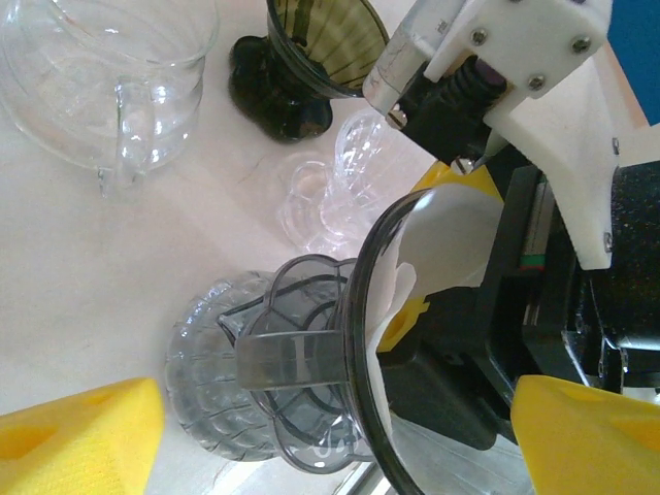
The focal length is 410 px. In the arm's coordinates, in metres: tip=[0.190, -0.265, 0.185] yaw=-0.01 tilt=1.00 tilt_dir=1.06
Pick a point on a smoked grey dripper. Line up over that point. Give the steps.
Smoked grey dripper: pixel (310, 361)
Spot straight below the gripper: (295, 399)
Gap right in the picture: about 0.002 m
Gap up in the picture: about 0.010 m
Picture right, in the arm's axes = (cos(yaw), sin(yaw)) = (cos(-0.01), sin(-0.01)) = (1.000, -0.010)
Picture up, in the arm's axes = (-sin(yaw), cos(yaw)) = (0.010, 1.000)
Move = gap right * picture right + gap up * picture up = 0.002 * (1.000, -0.010) + 0.010 * (0.010, 1.000) = (0.002, 0.010) m
Goal = tip + move = (0.190, -0.265) + (0.002, 0.010) = (0.192, -0.255) m
Length of the move = sqrt(0.002^2 + 0.010^2) = 0.010 m
Lined up before the move (within 0.02 m)? 0.010 < 0.02, so yes
